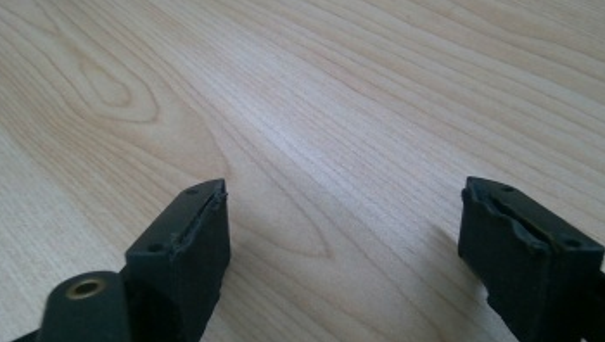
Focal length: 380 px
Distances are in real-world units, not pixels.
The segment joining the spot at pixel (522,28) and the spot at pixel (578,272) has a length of 13 centimetres.
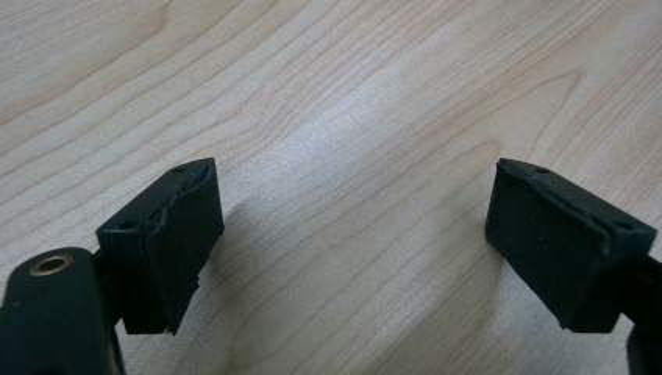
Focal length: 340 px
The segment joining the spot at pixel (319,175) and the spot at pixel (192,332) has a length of 6 centimetres.
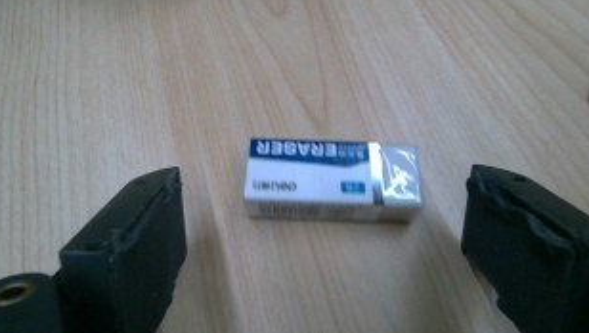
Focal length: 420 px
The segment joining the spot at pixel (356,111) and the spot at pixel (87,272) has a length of 9 centimetres.
